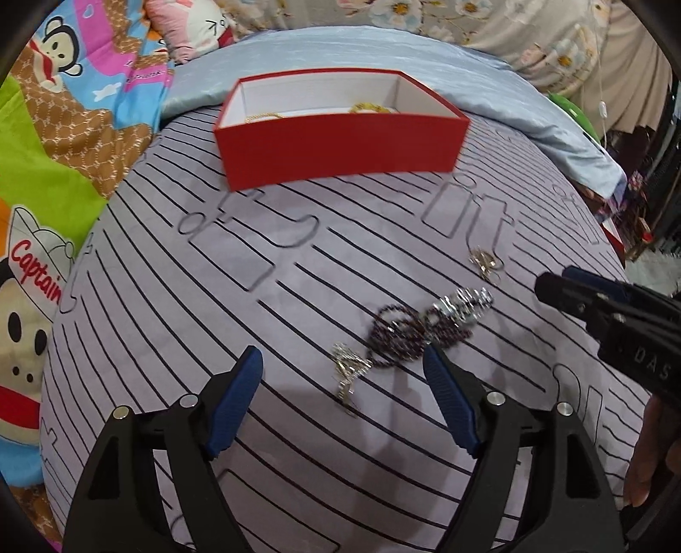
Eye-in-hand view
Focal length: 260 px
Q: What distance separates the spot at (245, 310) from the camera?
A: Approximately 6.2 in
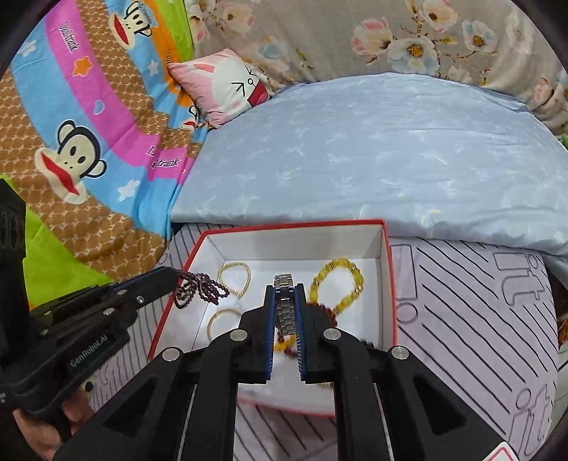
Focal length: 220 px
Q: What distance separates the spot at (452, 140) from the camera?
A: Approximately 12.4 in
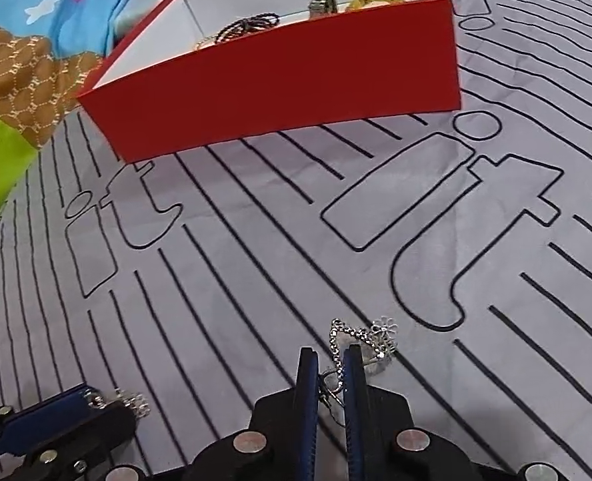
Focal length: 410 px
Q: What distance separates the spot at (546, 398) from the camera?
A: Approximately 4.4 in
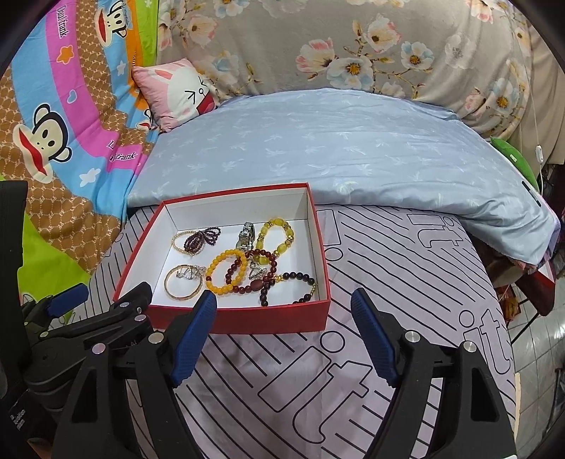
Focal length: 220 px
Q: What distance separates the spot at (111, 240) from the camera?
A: Approximately 14.1 in
